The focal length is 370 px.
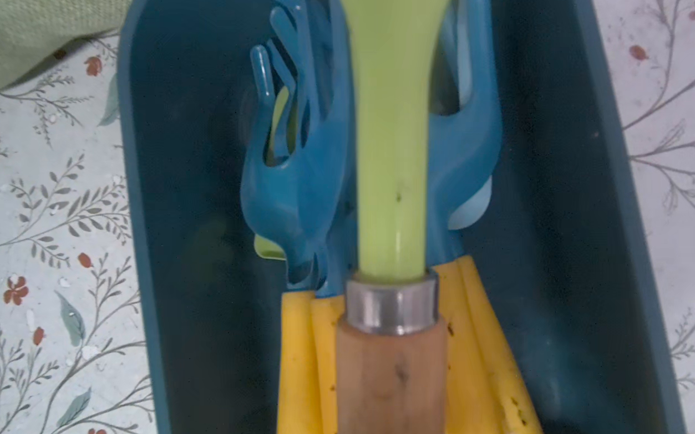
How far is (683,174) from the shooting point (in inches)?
6.10

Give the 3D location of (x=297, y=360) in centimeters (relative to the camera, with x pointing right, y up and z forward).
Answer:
(-1.8, -5.1, 14.0)

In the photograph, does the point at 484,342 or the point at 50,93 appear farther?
the point at 50,93

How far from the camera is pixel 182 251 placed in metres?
0.153

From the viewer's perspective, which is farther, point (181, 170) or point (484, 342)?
point (181, 170)

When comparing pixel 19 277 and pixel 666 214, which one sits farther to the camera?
pixel 19 277

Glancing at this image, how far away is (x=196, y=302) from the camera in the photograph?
151mm

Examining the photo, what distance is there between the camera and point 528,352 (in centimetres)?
16.0

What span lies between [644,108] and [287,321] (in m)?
0.184

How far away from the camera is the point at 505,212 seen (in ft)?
0.563

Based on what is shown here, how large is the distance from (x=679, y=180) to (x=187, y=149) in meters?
0.219

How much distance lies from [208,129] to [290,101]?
4.0cm

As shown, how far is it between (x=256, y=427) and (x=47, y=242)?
170 mm

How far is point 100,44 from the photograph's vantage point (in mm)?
245

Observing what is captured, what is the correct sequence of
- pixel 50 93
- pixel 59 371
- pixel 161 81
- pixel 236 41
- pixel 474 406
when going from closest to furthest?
pixel 474 406, pixel 161 81, pixel 236 41, pixel 59 371, pixel 50 93

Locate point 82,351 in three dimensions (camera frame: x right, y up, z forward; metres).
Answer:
(-0.147, -0.072, 0.222)

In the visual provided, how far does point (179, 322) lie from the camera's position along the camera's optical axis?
14.3 cm

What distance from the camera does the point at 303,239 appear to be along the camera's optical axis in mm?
156

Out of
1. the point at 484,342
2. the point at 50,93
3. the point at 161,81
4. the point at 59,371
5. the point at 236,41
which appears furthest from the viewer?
the point at 50,93

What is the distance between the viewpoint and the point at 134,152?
146 millimetres

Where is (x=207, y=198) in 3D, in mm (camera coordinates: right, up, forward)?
(-60, 7, 174)

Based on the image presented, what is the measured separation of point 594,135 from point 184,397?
163mm

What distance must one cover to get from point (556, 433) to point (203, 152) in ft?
0.650
